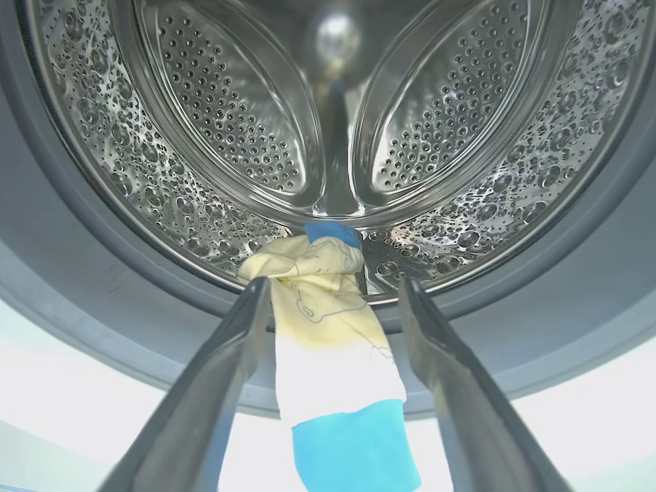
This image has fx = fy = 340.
distance from camera to pixel <92, 281>:
19.4 centimeters
pixel <182, 291> depth from viewpoint:
23.6 centimeters
range to pixel <631, 274>:
12.3 centimeters
pixel <141, 311> depth from viewpoint:
20.8 centimeters
